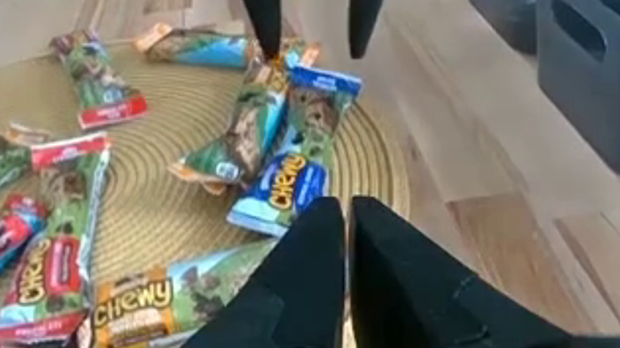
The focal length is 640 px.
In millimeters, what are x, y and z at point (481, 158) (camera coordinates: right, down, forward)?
(89, -9, 340)

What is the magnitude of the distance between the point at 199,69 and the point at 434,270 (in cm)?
38.3

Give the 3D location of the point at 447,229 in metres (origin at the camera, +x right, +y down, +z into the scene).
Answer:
(0.063, 0.025, 0.301)

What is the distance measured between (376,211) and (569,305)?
0.193 meters

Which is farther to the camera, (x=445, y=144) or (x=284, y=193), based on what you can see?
(x=445, y=144)

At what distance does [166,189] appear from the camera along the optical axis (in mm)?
336

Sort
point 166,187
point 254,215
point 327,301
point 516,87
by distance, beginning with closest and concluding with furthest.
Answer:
1. point 327,301
2. point 254,215
3. point 166,187
4. point 516,87

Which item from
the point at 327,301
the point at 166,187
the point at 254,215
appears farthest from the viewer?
the point at 166,187

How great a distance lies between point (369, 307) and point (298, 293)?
0.017m

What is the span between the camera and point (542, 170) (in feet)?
1.080

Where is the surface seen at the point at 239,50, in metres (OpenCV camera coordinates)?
(-0.049, -0.086, 0.434)

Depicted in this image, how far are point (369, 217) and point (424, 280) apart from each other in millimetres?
21

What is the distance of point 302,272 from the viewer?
0.250 feet

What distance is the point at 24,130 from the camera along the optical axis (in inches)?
14.75

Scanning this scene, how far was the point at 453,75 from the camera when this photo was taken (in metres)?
0.412

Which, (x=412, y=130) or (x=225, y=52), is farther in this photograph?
(x=225, y=52)

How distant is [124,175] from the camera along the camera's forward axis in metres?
0.348

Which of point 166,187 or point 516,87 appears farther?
point 516,87

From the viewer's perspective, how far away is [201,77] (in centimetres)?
43.2

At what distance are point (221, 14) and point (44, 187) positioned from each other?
0.241 meters

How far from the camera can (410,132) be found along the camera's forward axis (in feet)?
1.197

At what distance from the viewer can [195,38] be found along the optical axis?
0.457m

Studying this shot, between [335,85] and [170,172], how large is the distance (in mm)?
106
